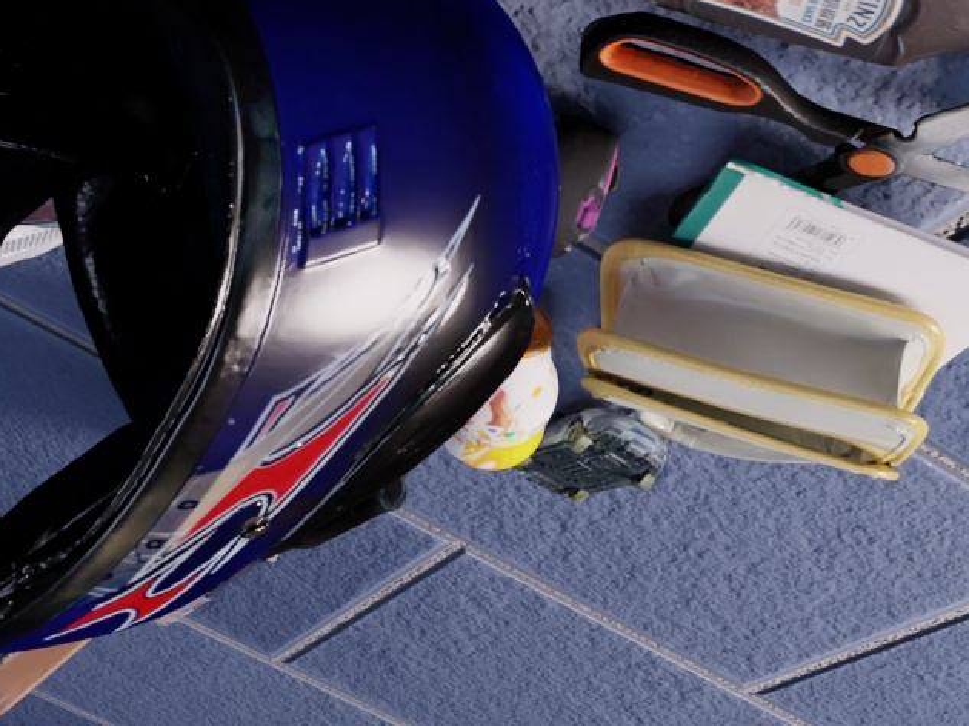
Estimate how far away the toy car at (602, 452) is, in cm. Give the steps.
Opposite edges: (518, 467), (662, 466)
Physical size ≈ 8.4 cm
Size in the image = √((662 - 518)² + (467 - 466)²) = 144 px
Focal length ≈ 1410 px
Distance = focal length × physical size / size in the image = 1410 × 8.4 / 144 = 82.2 cm
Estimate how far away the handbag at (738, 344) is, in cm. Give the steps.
Opposite edges: (579, 334), (926, 425)
Physical size ≈ 17.6 cm
Size in the image = √((926 - 579)² + (425 - 334)²) = 359 px
Distance = focal length × physical size / size in the image = 1410 × 17.6 / 359 = 69.1 cm
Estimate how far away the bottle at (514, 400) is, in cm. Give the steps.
Opposite edges: (549, 319), (455, 458)
Physical size ≈ 9.1 cm
Size in the image = √((549 - 455)² + (458 - 319)²) = 168 px
Distance = focal length × physical size / size in the image = 1410 × 9.1 / 168 = 76.4 cm
